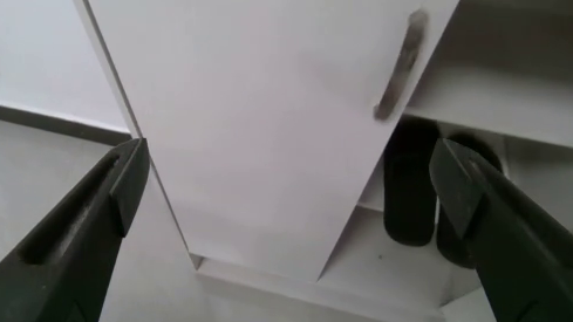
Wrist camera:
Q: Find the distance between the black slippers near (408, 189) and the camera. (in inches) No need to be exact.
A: 24
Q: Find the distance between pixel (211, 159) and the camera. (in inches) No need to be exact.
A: 18
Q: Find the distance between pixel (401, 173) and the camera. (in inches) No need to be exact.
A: 24
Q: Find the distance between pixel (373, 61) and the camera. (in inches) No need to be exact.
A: 11
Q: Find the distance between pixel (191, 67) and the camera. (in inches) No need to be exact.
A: 13
